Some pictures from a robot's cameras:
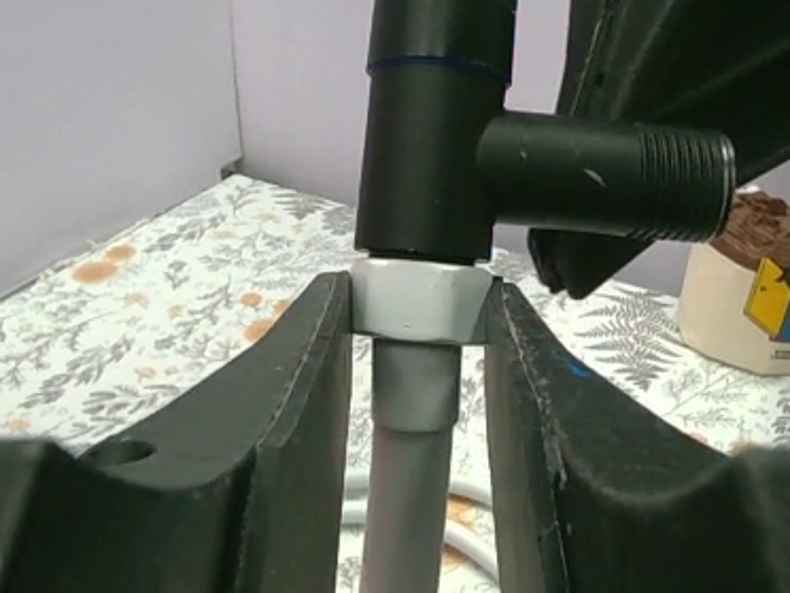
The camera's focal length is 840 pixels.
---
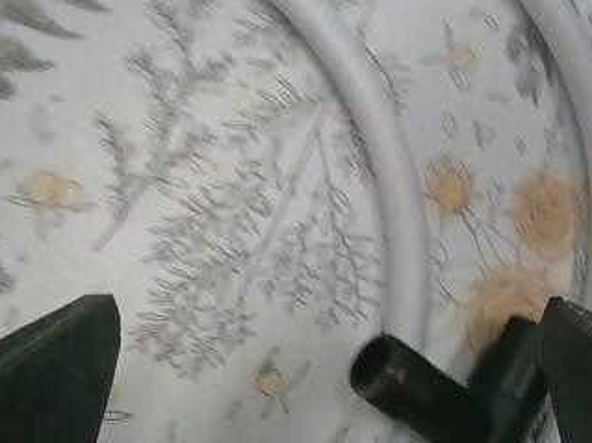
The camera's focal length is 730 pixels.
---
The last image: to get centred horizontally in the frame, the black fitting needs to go left.
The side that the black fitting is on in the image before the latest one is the right.
